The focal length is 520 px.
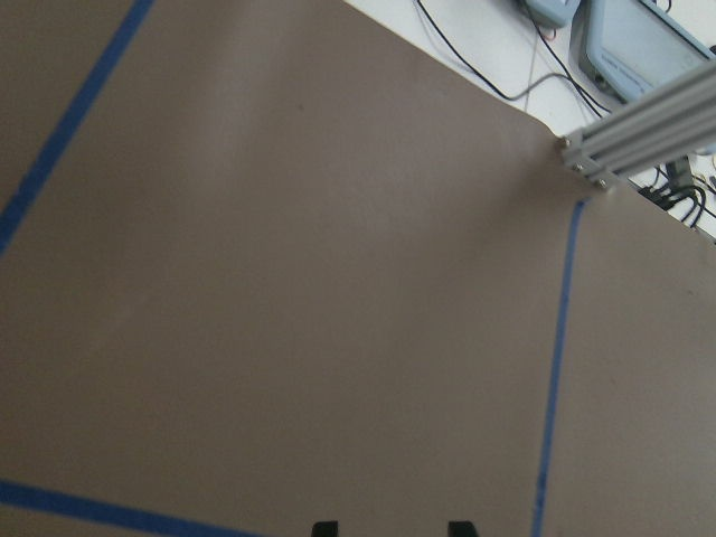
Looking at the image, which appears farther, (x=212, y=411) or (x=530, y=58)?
(x=530, y=58)

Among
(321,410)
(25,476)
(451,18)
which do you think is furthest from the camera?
(451,18)

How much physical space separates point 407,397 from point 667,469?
28.5cm

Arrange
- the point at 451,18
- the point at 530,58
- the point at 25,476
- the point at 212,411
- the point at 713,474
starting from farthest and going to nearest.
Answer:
1. the point at 530,58
2. the point at 451,18
3. the point at 713,474
4. the point at 212,411
5. the point at 25,476

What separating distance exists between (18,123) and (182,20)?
127mm

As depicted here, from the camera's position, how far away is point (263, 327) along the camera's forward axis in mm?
321

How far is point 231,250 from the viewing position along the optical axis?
0.323m

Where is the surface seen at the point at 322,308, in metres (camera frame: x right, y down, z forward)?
(-0.024, 0.024, 0.344)

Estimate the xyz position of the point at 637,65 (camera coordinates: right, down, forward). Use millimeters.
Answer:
(410, -304, 764)

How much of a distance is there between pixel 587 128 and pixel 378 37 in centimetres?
20.9

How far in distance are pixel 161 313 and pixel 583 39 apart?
28.35 inches

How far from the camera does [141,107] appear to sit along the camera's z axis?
317mm

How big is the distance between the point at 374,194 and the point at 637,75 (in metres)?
0.587

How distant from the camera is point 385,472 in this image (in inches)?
13.18

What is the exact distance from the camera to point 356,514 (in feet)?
1.048

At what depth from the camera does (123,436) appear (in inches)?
10.66

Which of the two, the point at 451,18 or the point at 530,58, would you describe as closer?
the point at 451,18

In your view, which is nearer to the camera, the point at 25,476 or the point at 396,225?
the point at 25,476

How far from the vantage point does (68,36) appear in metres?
0.307

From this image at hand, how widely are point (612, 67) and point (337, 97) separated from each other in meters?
0.527

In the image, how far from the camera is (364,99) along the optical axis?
15.88 inches

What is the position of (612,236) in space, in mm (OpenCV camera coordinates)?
(250, -34, 512)

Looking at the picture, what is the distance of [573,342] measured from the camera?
44.7 cm
